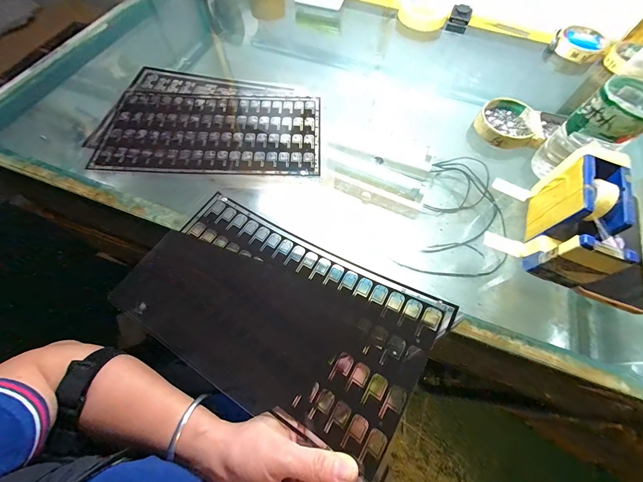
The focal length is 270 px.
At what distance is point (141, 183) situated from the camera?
0.346 meters

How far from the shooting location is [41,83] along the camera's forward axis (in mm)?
430

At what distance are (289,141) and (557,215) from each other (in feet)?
1.083

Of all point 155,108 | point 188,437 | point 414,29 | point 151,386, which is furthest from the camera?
point 414,29

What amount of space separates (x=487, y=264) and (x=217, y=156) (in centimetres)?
48.9

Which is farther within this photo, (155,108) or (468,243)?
(468,243)

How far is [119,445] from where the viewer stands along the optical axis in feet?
0.755

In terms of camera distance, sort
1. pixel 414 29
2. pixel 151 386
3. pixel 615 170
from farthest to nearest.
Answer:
pixel 414 29
pixel 615 170
pixel 151 386

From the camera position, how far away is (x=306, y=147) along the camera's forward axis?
377 millimetres

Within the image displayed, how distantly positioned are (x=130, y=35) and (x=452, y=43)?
714 mm

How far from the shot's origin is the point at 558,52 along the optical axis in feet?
1.693

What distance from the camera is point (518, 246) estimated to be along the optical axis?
1.036 feet

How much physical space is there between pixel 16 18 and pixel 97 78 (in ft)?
1.656

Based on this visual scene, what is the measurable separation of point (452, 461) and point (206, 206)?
3.601 ft

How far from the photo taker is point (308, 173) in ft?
1.170

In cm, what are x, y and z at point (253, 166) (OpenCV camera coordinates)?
(-9.0, -9.9, 36.1)

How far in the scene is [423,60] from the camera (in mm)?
695

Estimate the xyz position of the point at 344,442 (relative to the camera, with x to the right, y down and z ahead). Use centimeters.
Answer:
(1.8, 16.1, 21.7)

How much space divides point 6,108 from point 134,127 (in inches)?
8.19

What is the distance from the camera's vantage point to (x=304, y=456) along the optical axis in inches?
8.13

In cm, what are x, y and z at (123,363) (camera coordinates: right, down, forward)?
(-19.1, 11.9, 26.2)

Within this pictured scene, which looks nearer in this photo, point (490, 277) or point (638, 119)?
point (638, 119)

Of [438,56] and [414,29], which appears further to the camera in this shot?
[438,56]
